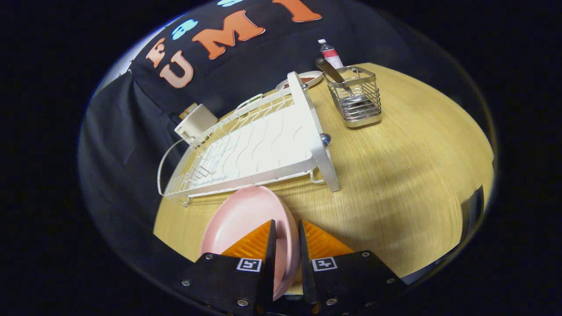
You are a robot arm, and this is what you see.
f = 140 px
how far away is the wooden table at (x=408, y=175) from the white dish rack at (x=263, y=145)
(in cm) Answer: I'd say 27.1 cm.
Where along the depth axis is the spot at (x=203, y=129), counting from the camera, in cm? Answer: The spot at (x=203, y=129) sits about 57.4 cm away.
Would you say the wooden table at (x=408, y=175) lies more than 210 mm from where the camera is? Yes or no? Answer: No
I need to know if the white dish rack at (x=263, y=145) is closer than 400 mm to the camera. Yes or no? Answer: Yes
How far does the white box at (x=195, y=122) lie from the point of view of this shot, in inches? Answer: 21.1 in from the camera.
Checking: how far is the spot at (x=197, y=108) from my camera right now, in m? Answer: It's roughly 0.566 m from the lens.
